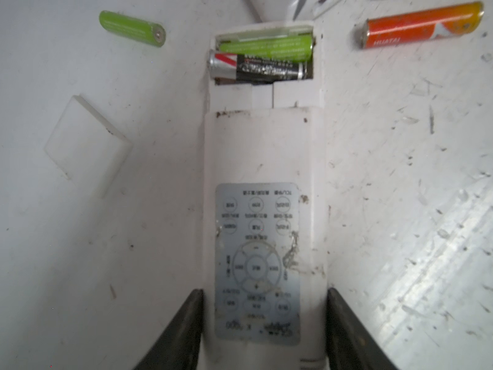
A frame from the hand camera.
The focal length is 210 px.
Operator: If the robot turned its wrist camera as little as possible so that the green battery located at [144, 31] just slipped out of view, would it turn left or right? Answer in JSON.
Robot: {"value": "right"}
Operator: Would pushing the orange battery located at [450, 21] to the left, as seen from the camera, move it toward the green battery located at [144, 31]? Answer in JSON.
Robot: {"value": "yes"}
